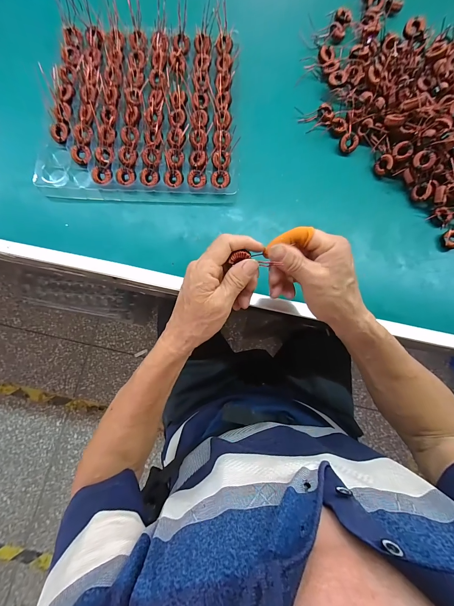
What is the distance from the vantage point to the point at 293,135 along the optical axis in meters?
0.400

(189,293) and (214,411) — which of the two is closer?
(189,293)

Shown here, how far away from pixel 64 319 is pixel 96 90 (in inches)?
35.31

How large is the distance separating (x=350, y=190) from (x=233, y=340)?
771 millimetres

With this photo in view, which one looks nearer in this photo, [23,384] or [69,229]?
[69,229]

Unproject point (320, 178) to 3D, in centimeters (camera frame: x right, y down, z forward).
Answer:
(14.2, -18.9, 39.3)

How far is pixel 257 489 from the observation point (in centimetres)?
20.9

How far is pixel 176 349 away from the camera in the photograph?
27.0 cm

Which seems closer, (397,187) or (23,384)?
(397,187)

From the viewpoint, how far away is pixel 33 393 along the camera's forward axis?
1.005 metres

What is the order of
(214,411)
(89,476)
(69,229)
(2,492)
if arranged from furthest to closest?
(2,492)
(214,411)
(69,229)
(89,476)

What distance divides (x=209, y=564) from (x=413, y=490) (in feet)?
0.572

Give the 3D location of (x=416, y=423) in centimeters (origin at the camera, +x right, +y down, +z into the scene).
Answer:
(22.9, 14.6, 31.3)

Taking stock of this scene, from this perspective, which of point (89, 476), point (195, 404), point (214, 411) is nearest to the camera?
point (89, 476)

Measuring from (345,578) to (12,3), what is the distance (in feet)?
2.629

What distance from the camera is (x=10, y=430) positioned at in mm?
973

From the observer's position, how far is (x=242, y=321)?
1065 mm

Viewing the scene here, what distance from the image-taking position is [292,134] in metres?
0.401

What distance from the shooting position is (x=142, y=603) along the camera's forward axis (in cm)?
16.1

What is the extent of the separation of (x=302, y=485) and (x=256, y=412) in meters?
0.210

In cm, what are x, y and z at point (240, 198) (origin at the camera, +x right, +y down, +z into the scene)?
(2.1, -15.7, 38.8)

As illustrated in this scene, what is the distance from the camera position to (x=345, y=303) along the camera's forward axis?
26.1cm

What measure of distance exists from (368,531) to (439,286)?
1.151 feet
